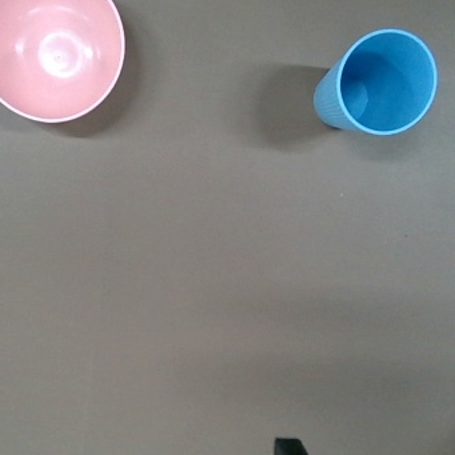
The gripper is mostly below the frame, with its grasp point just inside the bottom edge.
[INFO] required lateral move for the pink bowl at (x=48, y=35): left
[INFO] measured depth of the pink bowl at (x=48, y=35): 49.9 cm
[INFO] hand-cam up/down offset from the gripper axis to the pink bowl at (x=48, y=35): up: 23.8 cm
